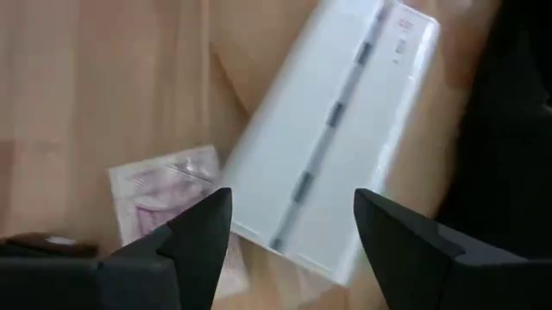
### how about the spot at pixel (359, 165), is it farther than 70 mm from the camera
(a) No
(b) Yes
b

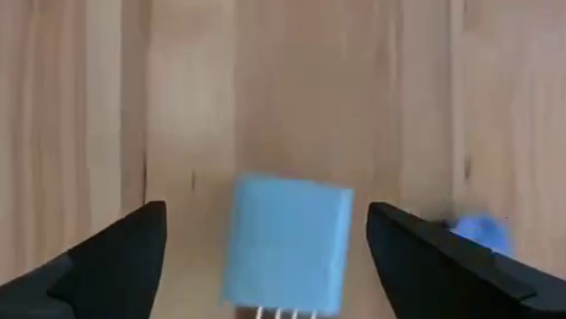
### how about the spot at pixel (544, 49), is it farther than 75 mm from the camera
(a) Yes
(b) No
a

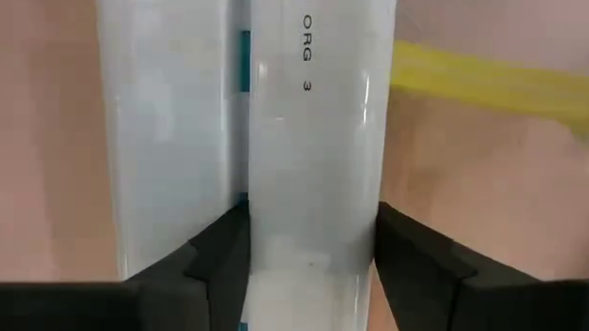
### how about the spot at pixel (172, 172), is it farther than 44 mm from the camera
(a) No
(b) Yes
b

